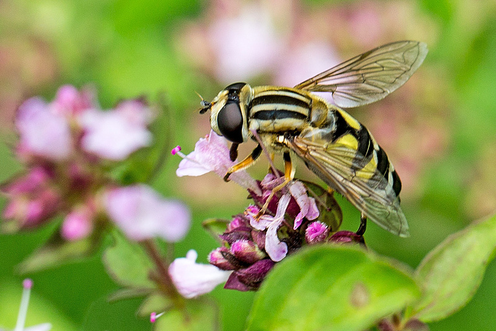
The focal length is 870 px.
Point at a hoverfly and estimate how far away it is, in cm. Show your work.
Position in the image: (327, 128)
Endpoints: (202, 102), (384, 152)
Span in pixels = √((384 − 202)² + (152 − 102)²) = 189 px
Physical span ≈ 1.2 cm
Distance from the camera = focal length × physical span ÷ span in pixels = 870 × 1.2 ÷ 189 = 5.5 cm
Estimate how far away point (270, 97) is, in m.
0.056
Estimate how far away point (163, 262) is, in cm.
6.0
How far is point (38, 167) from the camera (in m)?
0.063
